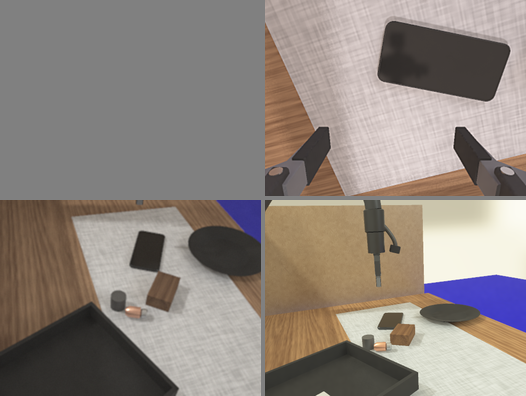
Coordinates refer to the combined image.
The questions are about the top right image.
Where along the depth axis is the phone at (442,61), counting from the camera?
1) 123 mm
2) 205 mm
2)

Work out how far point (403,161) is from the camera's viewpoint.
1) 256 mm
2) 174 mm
1)

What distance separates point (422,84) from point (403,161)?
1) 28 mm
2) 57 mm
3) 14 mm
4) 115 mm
4)

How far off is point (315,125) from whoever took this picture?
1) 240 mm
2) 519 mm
1)

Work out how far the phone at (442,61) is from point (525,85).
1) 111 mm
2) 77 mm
1)

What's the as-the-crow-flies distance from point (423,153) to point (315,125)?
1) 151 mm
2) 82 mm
1)

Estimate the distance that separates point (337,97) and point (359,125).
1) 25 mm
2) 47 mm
2)

